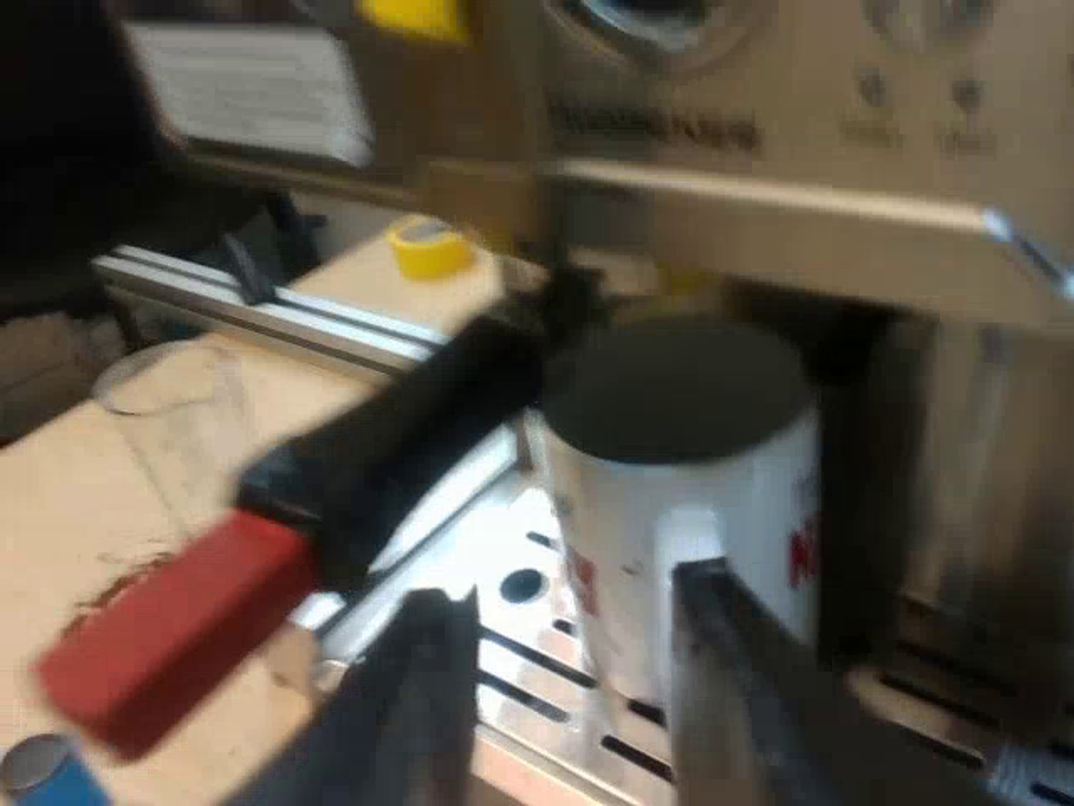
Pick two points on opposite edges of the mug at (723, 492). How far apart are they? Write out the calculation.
Physical size: about 7.4 cm
Opposite edges: (565, 534), (818, 468)
Size in pixels = sqrt((818 - 565)^2 + (534 - 468)^2) = 261 px
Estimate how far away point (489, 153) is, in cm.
19.6
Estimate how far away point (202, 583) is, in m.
0.184
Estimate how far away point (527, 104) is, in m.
0.183
